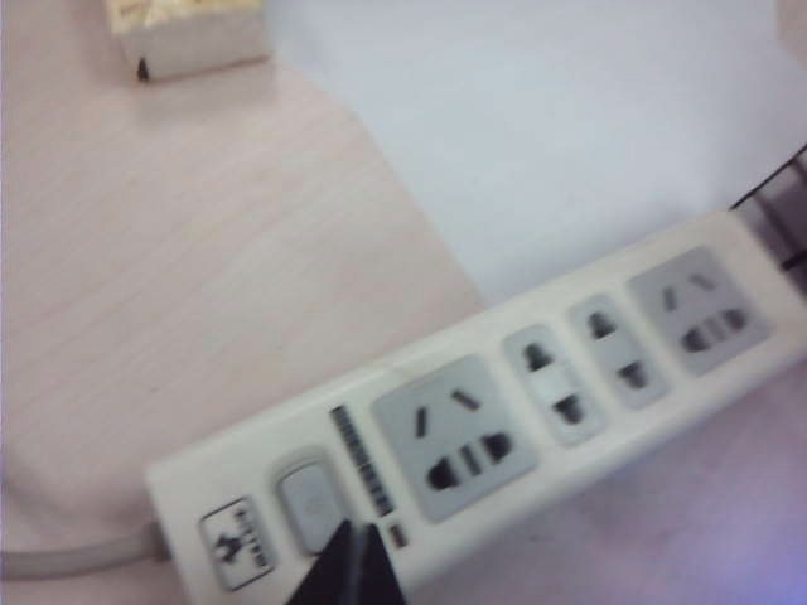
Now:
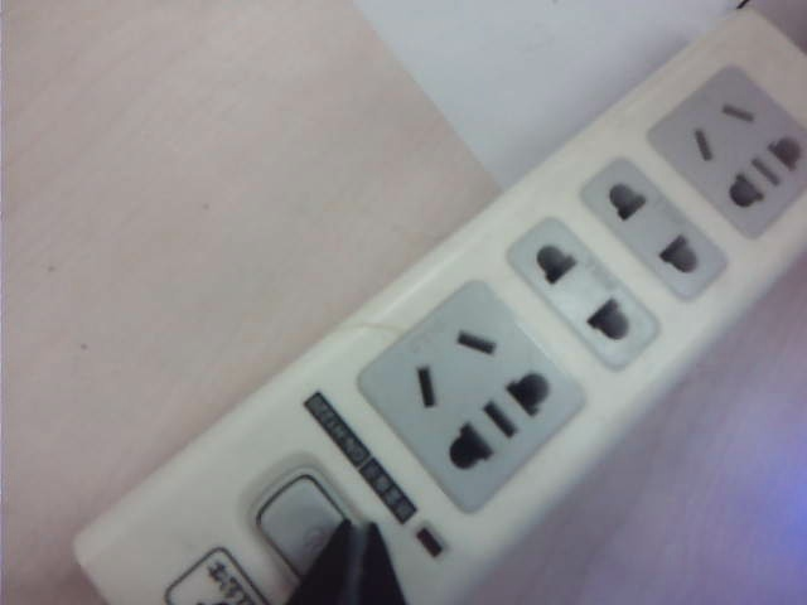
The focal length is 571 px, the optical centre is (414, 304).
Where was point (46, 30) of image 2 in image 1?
[176, 185]
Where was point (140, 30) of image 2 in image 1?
[250, 191]
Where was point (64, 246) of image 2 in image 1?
[174, 358]
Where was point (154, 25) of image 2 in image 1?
[261, 188]
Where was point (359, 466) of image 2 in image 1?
moved
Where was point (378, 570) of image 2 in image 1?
on the gripper
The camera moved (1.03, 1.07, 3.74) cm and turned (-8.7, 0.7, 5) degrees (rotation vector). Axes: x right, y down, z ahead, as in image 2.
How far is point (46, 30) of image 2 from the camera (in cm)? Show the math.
Same point in image 1: (176, 185)
Lens distortion: small
With the camera's turn undone = (176, 185) rotated by (8.7, -0.7, -5) degrees = (144, 113)
Disparity in x = 144 - 46 = 98 px
Pixels from centre = 144 - 414 = -270 px
Depth = (focal length * move right - pixels from centre * move ahead) / disparity = (571 * 1.03 - (-270) * 3.74) / 98 = (588.13 - (-1009.8)) / 98 = 1597.93 / 98 = 16.3 cm
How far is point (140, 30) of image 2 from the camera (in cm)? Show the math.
Same point in image 1: (250, 191)
Lens distortion: small
With the camera's turn undone = (250, 191) rotated by (8.7, -0.7, -5) degrees = (222, 113)
Disparity in y = 113 - 30 = 83 px
Pixels from centre = 113 - 304 = -191 px
Depth = (focal length * move down - pixels from centre * move ahead) / disparity = (571 * 1.07 - (-191) * 3.74) / 83 = (610.97 - (-714.34)) / 83 = 1325.31 / 83 = 16.0 cm
